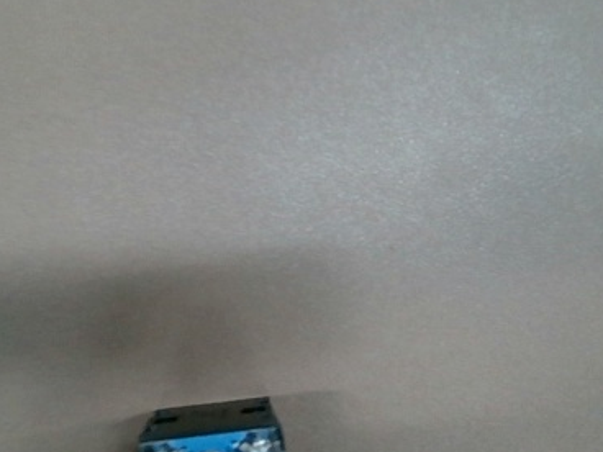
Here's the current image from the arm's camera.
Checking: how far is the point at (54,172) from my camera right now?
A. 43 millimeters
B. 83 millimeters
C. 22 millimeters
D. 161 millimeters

D

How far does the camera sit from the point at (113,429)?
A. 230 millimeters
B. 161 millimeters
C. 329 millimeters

B

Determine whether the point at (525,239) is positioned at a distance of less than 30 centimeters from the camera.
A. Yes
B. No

A

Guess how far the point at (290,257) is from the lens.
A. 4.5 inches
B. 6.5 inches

B

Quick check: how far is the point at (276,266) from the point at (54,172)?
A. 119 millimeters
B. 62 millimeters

B

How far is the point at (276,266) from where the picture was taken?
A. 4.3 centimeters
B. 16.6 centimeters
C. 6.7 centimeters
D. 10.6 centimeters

B

